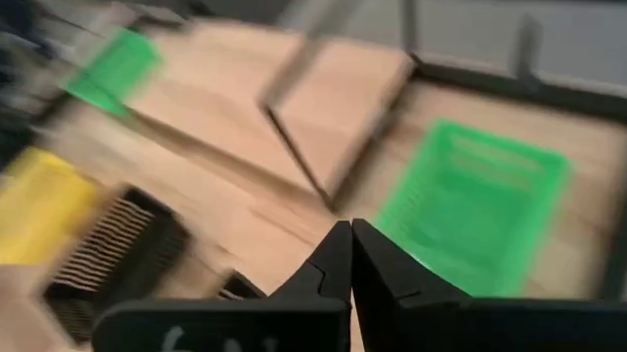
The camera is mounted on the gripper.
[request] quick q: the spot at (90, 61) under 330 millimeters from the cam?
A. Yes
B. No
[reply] B
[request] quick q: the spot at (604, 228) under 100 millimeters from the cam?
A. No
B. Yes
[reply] A
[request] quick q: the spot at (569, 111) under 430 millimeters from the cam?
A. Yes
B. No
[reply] A
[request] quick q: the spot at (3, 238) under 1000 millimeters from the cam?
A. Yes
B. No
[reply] A
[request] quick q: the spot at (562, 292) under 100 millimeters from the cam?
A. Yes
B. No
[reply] B
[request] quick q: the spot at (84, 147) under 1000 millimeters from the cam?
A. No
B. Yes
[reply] B
